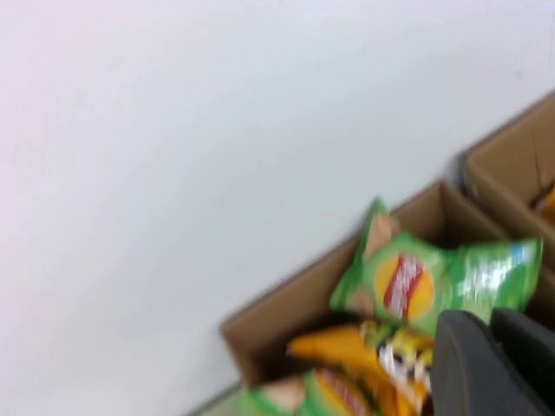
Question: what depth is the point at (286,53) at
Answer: Approximately 407 mm.

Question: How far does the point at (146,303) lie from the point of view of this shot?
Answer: Approximately 531 mm.

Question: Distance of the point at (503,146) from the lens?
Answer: Approximately 589 mm.

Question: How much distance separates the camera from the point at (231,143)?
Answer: Approximately 443 mm.

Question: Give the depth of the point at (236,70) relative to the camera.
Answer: Approximately 398 mm.

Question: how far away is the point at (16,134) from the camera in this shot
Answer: Approximately 357 mm.

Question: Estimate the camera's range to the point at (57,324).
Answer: Approximately 497 mm.

